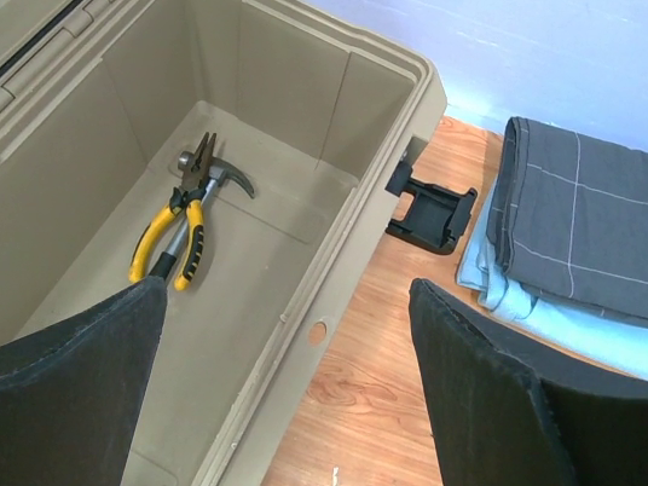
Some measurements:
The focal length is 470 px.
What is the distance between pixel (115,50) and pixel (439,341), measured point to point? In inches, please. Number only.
12.5
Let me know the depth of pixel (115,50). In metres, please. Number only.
0.326
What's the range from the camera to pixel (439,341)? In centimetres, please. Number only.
12.1
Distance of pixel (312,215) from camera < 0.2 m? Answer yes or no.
no
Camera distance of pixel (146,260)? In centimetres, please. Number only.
42.2
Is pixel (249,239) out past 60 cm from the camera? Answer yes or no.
no
